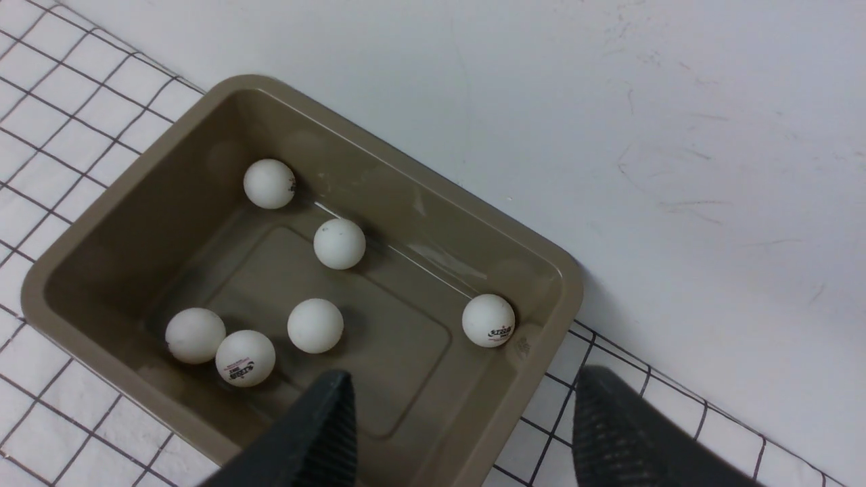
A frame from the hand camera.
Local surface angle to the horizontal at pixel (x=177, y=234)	80°
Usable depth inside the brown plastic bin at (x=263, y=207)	9.1 cm
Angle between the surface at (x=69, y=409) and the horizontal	0°
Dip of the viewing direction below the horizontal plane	64°
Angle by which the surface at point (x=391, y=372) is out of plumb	89°
